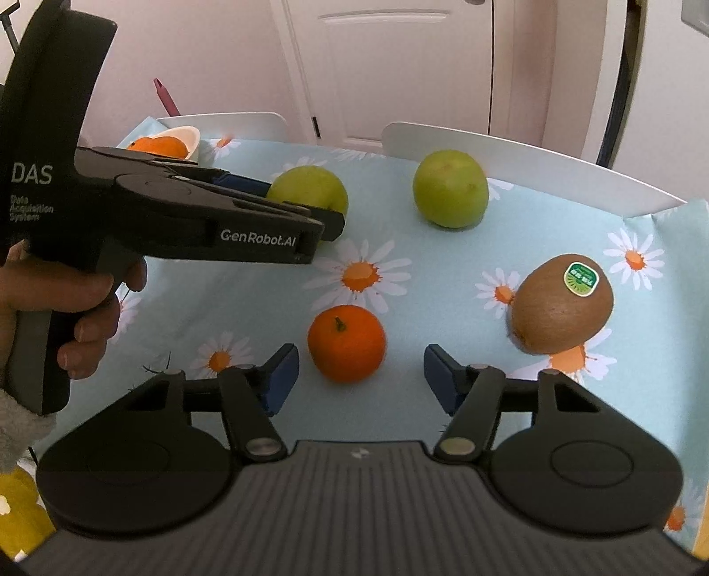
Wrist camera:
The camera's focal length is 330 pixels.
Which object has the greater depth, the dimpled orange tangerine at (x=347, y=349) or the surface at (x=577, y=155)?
The surface at (x=577, y=155).
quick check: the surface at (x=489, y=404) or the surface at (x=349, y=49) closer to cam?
The surface at (x=489, y=404).
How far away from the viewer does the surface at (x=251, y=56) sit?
1005 mm.
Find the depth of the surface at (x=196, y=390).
82 mm.
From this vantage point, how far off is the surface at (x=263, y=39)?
1012 mm.
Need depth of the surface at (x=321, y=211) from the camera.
178 mm.
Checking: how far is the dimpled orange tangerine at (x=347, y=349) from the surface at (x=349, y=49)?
1232 mm.
